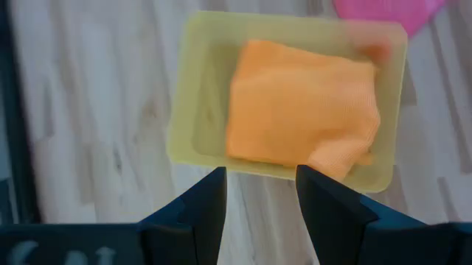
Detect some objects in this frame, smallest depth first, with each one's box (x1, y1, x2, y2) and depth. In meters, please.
- orange cloth: [226, 40, 380, 180], 0.298 m
- yellow plastic bin: [167, 12, 407, 192], 0.351 m

